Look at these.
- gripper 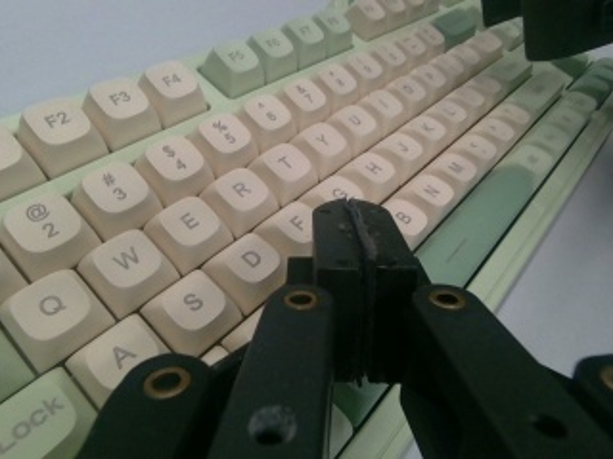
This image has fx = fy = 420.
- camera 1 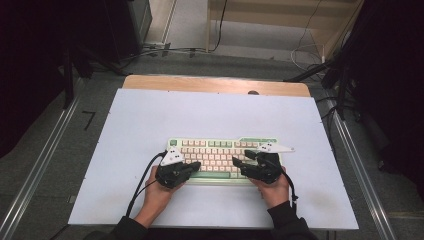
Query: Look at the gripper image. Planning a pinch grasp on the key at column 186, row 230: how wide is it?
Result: 1.7cm
